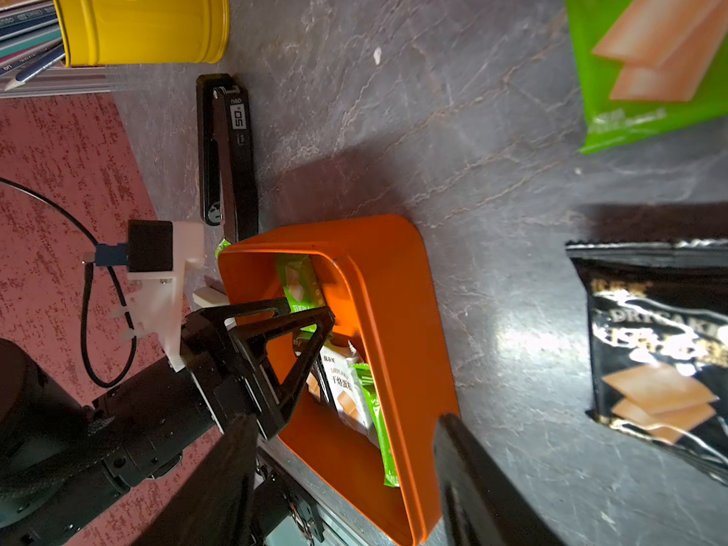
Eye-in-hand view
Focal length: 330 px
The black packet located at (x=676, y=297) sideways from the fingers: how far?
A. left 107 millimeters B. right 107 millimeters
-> B.
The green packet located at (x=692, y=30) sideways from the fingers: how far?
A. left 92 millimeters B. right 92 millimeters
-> B.
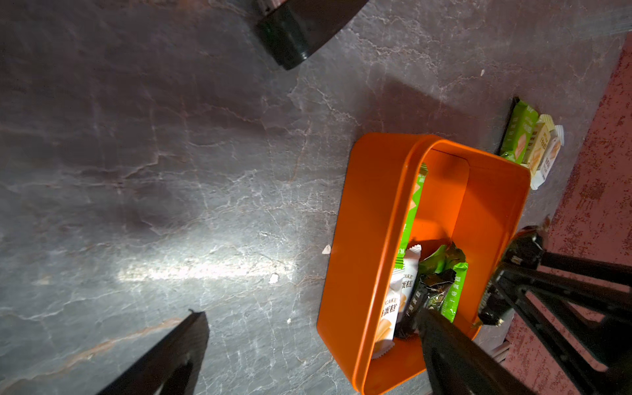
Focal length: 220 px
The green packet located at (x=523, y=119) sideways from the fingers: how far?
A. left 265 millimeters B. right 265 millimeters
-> B.
